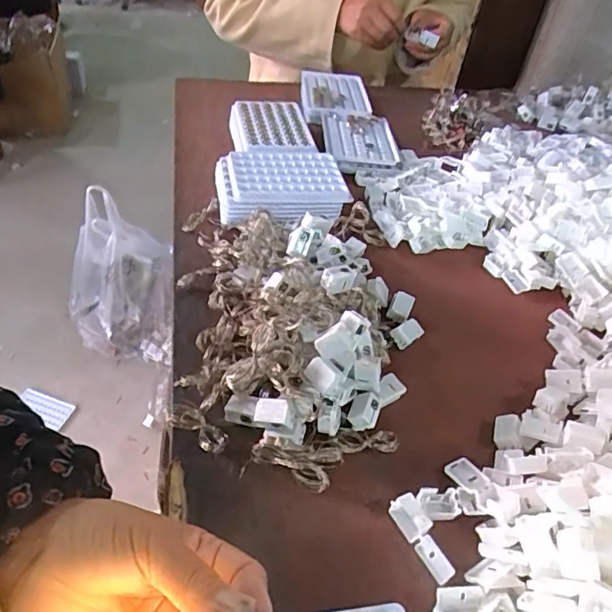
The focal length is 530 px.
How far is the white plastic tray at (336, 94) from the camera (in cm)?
78.3
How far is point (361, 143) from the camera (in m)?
0.692
